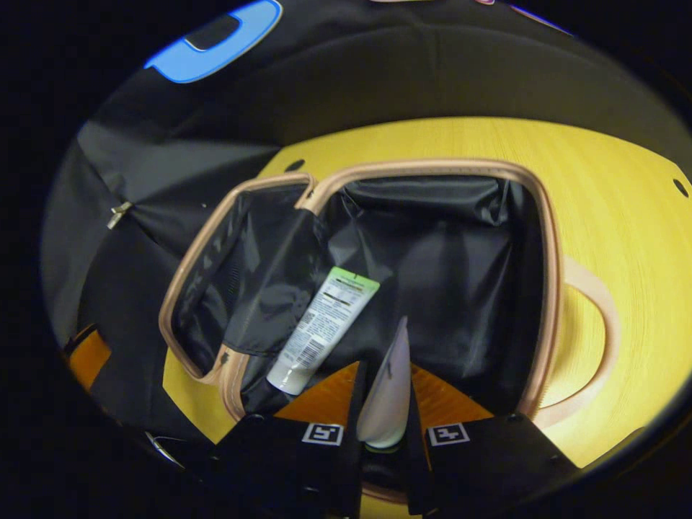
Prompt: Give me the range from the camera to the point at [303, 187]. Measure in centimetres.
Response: Somewhere near 29.1cm.

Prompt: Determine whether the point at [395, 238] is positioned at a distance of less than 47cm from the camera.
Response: Yes

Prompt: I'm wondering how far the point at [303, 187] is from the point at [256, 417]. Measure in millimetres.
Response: That's roughly 288mm.

